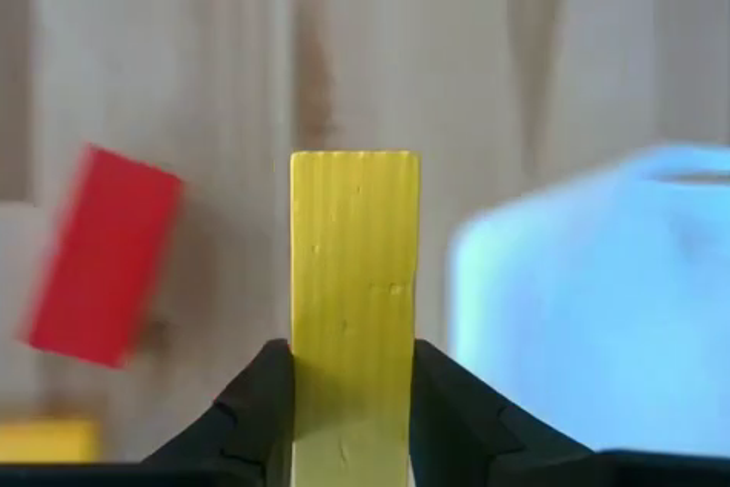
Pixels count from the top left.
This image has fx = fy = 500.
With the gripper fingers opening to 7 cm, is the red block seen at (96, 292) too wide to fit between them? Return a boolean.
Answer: False
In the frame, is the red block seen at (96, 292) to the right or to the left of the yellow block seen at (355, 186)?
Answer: left
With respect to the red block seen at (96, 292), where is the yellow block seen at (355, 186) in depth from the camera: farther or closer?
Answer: closer
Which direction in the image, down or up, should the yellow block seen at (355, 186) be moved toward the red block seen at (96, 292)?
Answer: down
